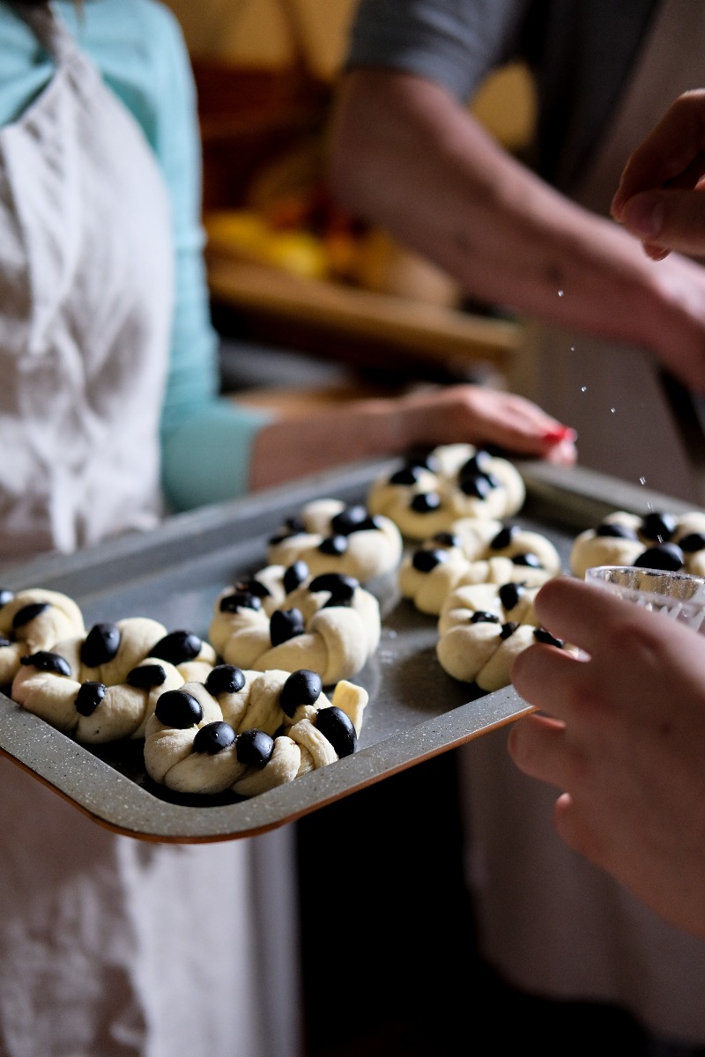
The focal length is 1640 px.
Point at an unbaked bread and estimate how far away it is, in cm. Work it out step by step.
Position in the image: (250, 730)
Edge pixels: (144, 750), (362, 712)
Apparent size = sqrt((362 - 144)^2 + (750 - 712)^2) = 221 px
Physical size: about 9.5 cm
Distance from the camera = focal length * physical size / apparent size = 1640 * 9.5 / 221 = 70.5 cm
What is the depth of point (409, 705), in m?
0.759
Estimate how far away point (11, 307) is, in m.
0.838
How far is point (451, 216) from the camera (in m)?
1.042
